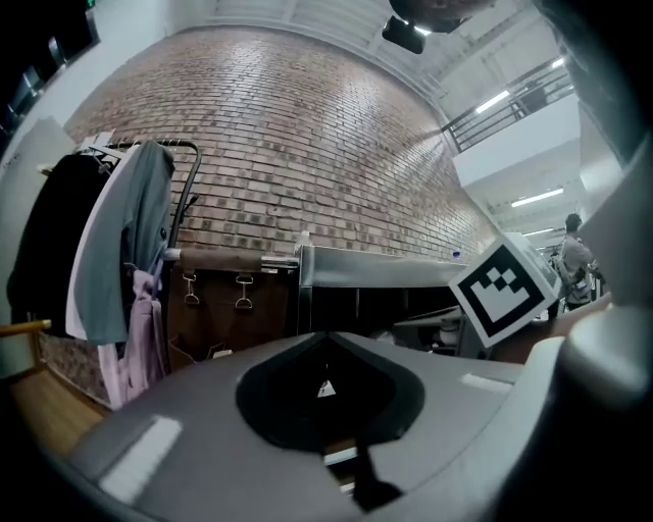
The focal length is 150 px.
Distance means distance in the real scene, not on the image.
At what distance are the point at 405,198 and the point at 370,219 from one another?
1.682 ft

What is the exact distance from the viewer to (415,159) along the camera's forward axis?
4.677 feet

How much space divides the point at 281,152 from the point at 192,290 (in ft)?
2.942

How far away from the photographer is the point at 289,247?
29.51 inches

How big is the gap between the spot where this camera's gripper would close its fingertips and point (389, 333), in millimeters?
522

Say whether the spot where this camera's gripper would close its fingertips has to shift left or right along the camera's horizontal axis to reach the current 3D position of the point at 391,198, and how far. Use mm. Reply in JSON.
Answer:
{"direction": "right", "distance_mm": 503}

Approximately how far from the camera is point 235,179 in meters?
0.676

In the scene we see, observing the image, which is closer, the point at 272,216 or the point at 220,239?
the point at 220,239

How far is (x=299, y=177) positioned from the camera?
821 mm

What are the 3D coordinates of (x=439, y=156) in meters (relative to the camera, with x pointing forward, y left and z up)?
(1.794, -1.737, 1.571)

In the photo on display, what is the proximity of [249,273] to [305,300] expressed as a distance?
0.112 metres

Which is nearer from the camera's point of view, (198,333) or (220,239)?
(198,333)

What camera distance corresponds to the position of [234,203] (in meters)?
0.665

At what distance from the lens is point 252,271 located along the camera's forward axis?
0.257m

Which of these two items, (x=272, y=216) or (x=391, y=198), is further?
(x=391, y=198)

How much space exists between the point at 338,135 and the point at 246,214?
0.937m

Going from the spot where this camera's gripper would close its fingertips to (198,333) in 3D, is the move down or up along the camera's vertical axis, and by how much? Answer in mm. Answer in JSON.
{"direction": "down", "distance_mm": 94}

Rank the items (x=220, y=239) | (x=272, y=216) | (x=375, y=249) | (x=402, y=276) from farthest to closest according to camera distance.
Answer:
(x=375, y=249) > (x=272, y=216) > (x=220, y=239) > (x=402, y=276)

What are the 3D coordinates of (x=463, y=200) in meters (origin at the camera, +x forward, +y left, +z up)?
(1.932, -2.245, 0.950)

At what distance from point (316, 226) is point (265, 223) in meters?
0.268

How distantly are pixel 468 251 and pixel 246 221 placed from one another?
8.549ft

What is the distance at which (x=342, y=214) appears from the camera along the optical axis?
2.963 ft

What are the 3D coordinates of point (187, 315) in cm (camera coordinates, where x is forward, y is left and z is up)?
(22.8, 27.0, -11.2)

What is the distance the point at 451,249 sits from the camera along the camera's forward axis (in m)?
1.450

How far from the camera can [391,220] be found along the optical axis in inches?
42.30

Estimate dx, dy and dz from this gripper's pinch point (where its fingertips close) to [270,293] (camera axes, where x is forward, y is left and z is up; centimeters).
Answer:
(18.3, 11.8, -1.6)

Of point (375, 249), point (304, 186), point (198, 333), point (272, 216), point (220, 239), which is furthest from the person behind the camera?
point (375, 249)
